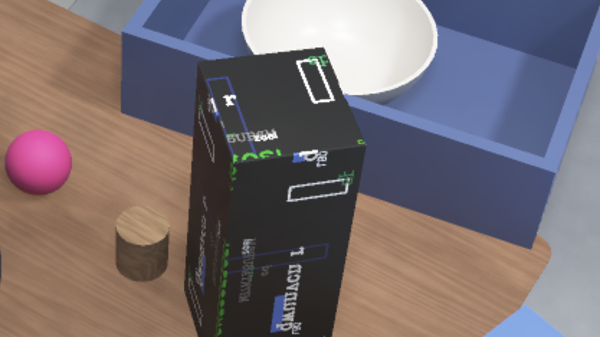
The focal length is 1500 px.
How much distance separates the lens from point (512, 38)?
1.134m

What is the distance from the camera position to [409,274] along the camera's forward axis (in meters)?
0.979

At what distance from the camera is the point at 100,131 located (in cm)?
104.2

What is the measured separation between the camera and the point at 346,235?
0.830 meters

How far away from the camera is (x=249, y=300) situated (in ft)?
2.782

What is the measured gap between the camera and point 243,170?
2.519 ft

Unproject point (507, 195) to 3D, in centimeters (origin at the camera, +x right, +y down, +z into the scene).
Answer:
(13.5, 1.7, 97.8)

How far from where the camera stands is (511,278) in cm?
98.4

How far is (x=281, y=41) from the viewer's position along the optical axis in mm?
1103

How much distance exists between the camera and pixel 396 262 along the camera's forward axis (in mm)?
985
